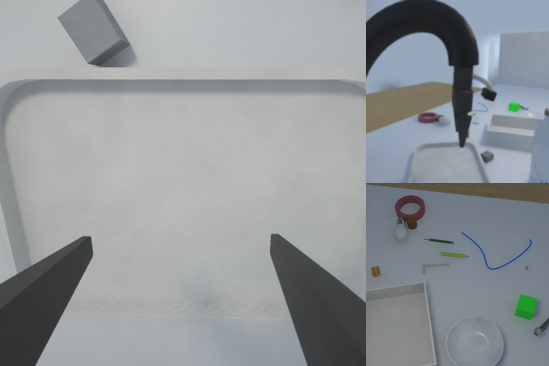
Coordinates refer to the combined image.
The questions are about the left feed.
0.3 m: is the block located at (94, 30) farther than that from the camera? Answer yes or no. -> No.
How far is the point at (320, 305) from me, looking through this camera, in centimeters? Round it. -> The point at (320, 305) is at a depth of 7 cm.
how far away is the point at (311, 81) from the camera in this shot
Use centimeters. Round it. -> The point at (311, 81) has a depth from the camera of 21 cm.
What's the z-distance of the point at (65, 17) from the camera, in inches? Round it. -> The point at (65, 17) sits 8 in from the camera.
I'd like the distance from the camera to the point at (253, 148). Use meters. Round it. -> Measured from the camera, the point at (253, 148) is 0.23 m away.
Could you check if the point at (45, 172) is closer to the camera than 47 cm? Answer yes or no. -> Yes.
